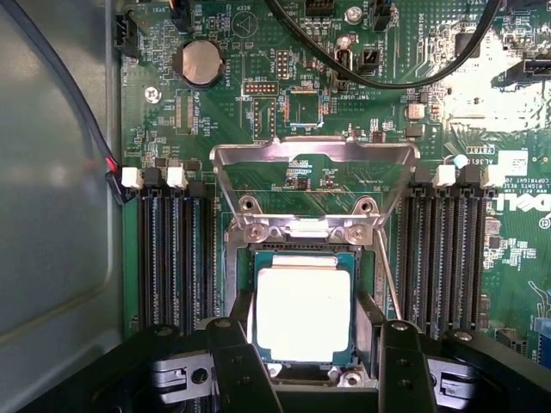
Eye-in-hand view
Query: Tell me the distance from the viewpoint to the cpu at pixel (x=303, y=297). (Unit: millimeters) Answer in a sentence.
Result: The cpu at pixel (x=303, y=297) appears at a camera distance of 149 mm.
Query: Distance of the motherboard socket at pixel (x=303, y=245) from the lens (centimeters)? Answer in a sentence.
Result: Looking through the camera, the motherboard socket at pixel (x=303, y=245) is about 15.9 cm away.
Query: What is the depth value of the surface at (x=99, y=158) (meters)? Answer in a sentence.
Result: The camera sees the surface at (x=99, y=158) at a depth of 0.154 m.
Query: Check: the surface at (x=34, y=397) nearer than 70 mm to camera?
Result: No
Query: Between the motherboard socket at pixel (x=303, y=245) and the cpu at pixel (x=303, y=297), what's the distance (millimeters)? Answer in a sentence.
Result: Going straight from the motherboard socket at pixel (x=303, y=245) to the cpu at pixel (x=303, y=297) covers 24 mm.
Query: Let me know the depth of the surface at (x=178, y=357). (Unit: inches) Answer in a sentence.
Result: From where the picture was taken, the surface at (x=178, y=357) is about 3.7 in away.
